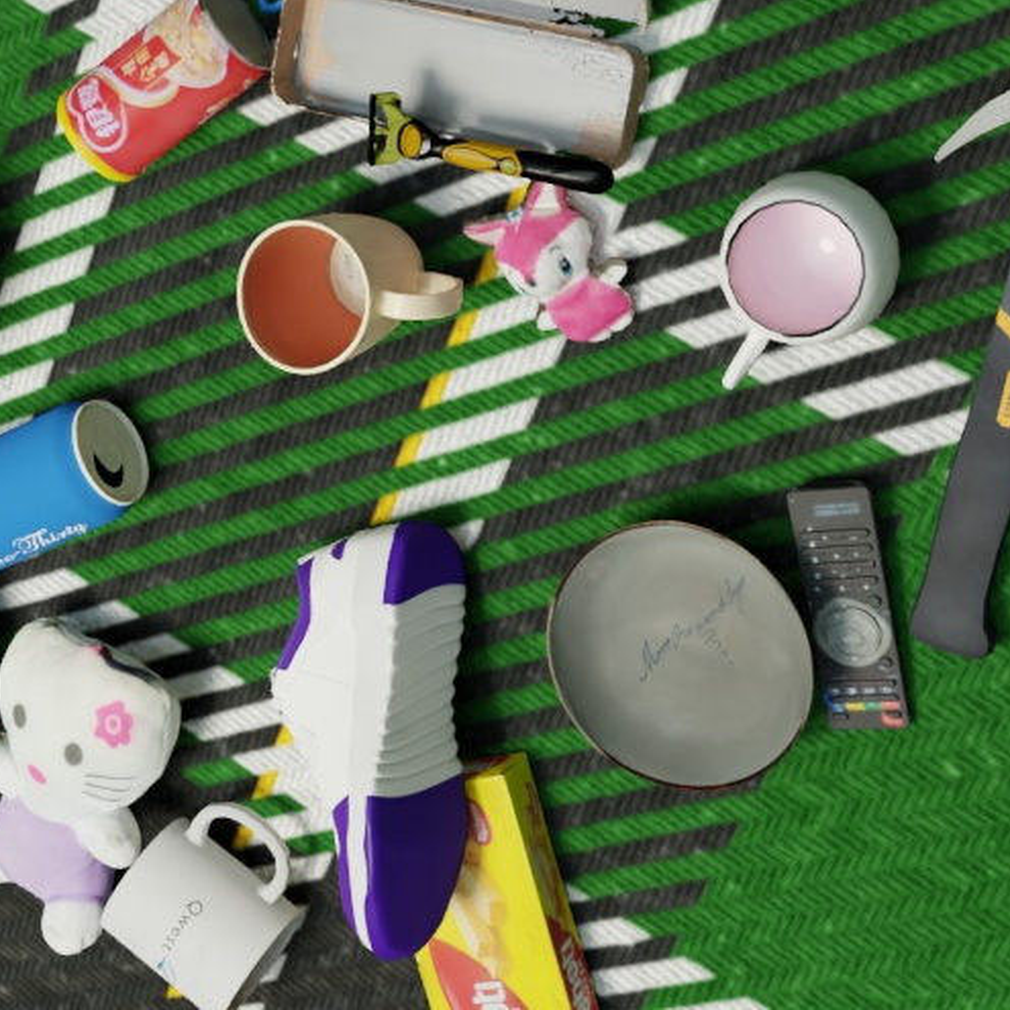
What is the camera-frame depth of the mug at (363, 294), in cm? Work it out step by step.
Edge pixels: (235, 294), (463, 294)
Actual size across the line of sight ≈ 12.9 cm
Size in the image = 463 − 235 = 228 px
Focal length ≈ 1870 px
Distance = focal length × actual size ÷ size in the image = 1870 × 12.9 ÷ 228 = 105.8 cm
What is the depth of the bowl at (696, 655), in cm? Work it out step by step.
Edge pixels: (546, 655), (812, 655)
Actual size across the line of sight ≈ 14.7 cm
Size in the image = 812 − 546 = 266 px
Distance = focal length × actual size ÷ size in the image = 1870 × 14.7 ÷ 266 = 103.3 cm
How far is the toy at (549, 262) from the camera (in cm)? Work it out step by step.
Edge pixels: (523, 198), (626, 326)
Actual size across the line of sight ≈ 9.1 cm
Size in the image = √((626 − 523)² + (326 − 198)²) = 164 px
Distance = focal length × actual size ÷ size in the image = 1870 × 9.1 ÷ 164 = 103.8 cm
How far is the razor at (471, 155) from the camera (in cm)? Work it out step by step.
Edge pixels: (367, 137), (613, 170)
Actual size across the line of sight ≈ 13.6 cm
Size in the image = √((613 − 367)² + (170 − 137)²) = 248 px
Distance = focal length × actual size ÷ size in the image = 1870 × 13.6 ÷ 248 = 102.5 cm
